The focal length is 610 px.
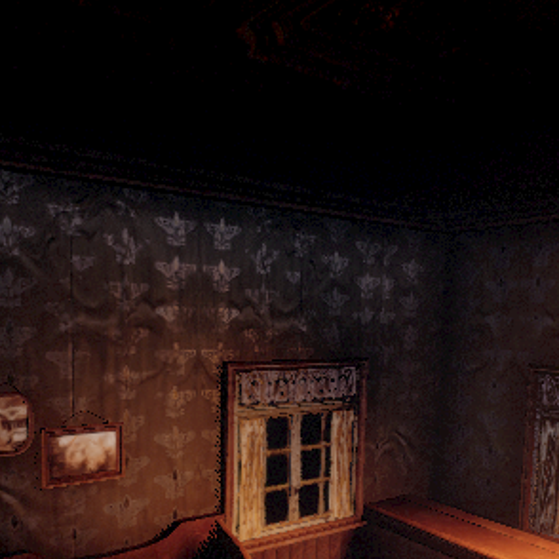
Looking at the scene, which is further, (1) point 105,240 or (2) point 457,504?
(2) point 457,504

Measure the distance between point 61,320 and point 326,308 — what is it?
2.37 meters

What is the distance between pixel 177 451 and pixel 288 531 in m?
1.36

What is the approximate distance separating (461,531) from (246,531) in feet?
6.31

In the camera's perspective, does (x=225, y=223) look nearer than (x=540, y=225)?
Yes

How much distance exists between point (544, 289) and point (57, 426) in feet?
14.2

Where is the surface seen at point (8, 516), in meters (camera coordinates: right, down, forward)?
(-1.86, 1.63, 4.01)

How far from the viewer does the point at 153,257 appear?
471 cm

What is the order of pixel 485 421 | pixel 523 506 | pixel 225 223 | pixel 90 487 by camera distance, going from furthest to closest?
pixel 485 421
pixel 523 506
pixel 225 223
pixel 90 487

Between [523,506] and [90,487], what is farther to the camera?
[523,506]

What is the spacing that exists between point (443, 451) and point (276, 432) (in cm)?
553

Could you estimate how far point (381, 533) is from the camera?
18.3 feet

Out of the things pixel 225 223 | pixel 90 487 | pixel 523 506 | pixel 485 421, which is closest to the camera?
pixel 90 487

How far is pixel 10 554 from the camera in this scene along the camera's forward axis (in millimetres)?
3916

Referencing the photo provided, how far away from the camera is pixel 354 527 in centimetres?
559

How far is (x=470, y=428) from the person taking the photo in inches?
241

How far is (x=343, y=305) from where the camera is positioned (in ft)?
18.9

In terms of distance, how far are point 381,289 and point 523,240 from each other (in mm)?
1401

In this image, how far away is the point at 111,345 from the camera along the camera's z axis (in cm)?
449

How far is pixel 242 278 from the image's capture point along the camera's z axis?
515 cm

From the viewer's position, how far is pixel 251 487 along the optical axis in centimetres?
505

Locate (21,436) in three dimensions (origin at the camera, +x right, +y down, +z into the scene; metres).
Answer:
(-1.75, 1.08, 4.08)

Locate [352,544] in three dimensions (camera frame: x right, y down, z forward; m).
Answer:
(0.73, 2.64, 5.70)
